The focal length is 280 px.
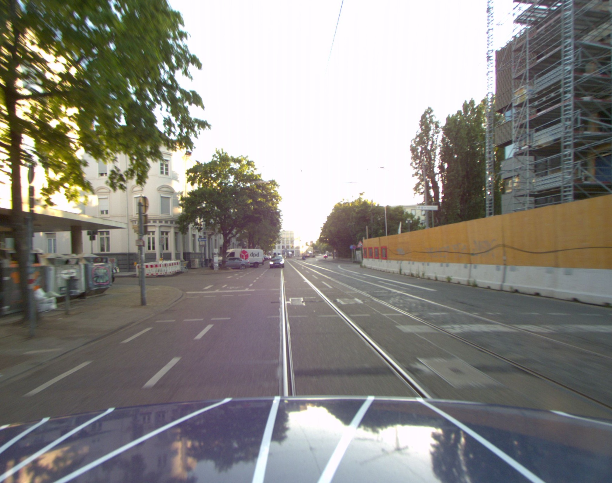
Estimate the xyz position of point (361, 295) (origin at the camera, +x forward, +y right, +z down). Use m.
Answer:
(11.08, 2.12, 2.14)

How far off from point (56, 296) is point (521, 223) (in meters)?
15.9

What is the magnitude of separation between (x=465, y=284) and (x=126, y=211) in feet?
93.7

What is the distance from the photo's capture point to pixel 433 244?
16730mm

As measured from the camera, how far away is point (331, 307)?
28.6ft

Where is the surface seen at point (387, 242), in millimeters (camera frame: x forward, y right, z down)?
(23880, 6597, 157)

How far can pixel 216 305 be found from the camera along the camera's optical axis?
9.17 meters

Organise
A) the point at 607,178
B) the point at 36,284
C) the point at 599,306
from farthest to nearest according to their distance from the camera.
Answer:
the point at 607,178
the point at 599,306
the point at 36,284

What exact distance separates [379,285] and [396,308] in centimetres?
581

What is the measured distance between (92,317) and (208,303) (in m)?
3.57

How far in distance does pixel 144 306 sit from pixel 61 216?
5865 millimetres

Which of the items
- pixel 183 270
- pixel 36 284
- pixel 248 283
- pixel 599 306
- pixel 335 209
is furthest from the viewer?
pixel 335 209

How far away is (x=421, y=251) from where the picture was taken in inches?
716

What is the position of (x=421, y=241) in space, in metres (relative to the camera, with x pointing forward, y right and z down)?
(18.00, 7.02, 0.04)

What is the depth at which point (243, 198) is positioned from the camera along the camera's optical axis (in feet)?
80.8

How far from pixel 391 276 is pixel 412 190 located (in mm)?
30234

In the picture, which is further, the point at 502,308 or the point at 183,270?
the point at 183,270

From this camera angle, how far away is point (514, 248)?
11.3 m

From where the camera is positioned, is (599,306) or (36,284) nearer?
(36,284)

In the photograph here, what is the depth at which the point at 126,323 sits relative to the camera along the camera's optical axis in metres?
6.79

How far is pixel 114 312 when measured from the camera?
307 inches

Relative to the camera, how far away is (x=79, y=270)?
8.60 metres

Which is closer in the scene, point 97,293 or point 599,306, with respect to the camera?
point 599,306
